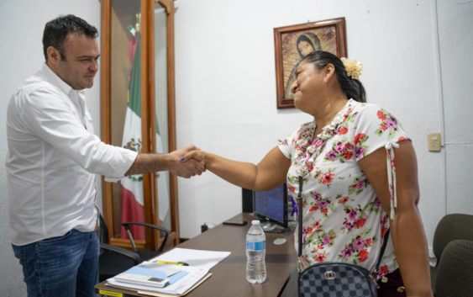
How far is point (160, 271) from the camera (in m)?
1.172
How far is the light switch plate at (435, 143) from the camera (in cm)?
255.2
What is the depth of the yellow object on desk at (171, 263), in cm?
139.0
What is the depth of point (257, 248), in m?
1.285
